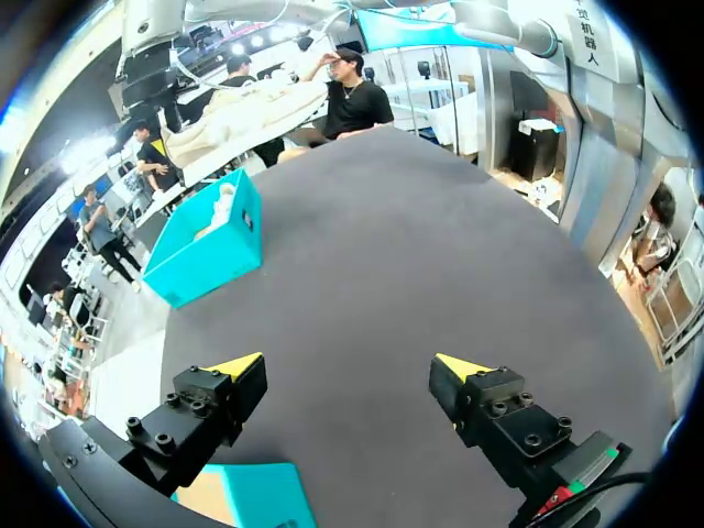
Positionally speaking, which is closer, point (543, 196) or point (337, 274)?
point (337, 274)

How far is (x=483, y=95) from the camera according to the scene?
1195 mm

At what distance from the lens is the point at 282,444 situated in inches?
10.00

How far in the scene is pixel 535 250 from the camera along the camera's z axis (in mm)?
344

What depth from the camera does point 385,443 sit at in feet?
0.761

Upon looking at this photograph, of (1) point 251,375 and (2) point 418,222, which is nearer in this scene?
(1) point 251,375

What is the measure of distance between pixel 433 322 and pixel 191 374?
1.050ft

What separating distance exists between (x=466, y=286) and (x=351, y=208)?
1.103 ft

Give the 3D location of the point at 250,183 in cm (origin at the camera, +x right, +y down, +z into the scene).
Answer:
(-32.1, -27.9, 66.8)

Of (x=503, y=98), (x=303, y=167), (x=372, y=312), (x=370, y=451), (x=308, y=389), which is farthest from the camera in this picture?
(x=503, y=98)

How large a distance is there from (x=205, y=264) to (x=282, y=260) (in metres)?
0.181

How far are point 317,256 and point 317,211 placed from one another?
167mm

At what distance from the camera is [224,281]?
49.9cm

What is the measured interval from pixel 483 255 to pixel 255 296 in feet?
1.482

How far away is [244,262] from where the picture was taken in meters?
0.487

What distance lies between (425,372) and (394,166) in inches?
22.98

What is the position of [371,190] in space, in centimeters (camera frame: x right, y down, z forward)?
(5.7, -20.8, 58.9)

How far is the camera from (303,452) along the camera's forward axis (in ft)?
0.797

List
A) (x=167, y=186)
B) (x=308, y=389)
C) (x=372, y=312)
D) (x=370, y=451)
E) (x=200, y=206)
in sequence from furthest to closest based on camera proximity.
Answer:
(x=167, y=186) > (x=200, y=206) > (x=372, y=312) > (x=308, y=389) > (x=370, y=451)

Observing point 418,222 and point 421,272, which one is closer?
point 421,272

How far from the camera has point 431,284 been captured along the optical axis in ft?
1.206

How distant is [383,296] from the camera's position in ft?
1.240

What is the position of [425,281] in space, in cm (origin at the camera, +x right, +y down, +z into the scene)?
(12.6, 1.9, 37.5)
